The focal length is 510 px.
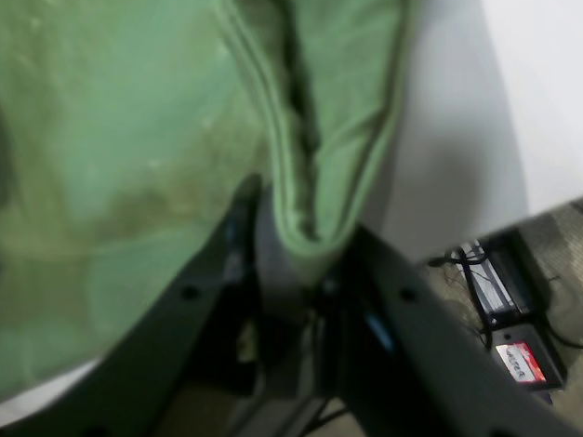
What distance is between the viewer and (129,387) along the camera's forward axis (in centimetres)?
6.3

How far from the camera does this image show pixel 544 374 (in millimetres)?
895

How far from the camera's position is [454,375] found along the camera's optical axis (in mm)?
65

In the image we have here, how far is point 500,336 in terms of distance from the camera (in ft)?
2.981

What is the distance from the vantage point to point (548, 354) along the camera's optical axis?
0.886m

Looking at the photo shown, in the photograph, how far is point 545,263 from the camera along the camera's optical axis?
917 mm

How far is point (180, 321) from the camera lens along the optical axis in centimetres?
7.6

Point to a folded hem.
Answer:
(306,152)

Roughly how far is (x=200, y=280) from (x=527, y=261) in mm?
944

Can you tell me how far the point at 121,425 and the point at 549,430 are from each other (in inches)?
1.93

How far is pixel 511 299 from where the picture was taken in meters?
0.884

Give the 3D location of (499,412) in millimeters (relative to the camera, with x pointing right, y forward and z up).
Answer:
(25, 59, -23)

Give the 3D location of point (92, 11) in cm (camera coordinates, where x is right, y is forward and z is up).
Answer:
(-6.6, 17.6, 6.9)
